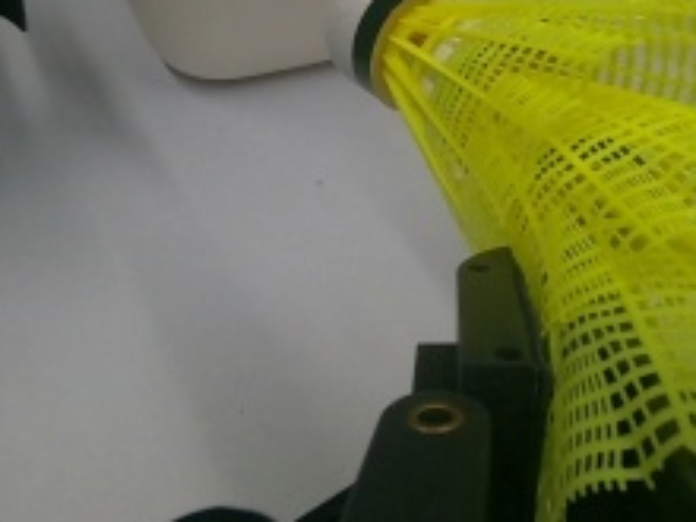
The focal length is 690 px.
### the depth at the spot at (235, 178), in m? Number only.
0.277

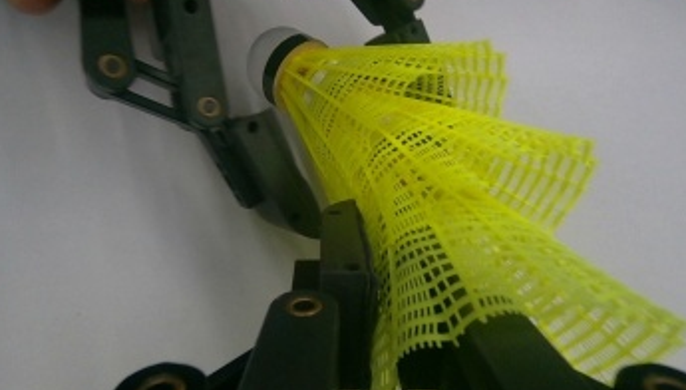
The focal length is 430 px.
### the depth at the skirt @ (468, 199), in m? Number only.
0.088

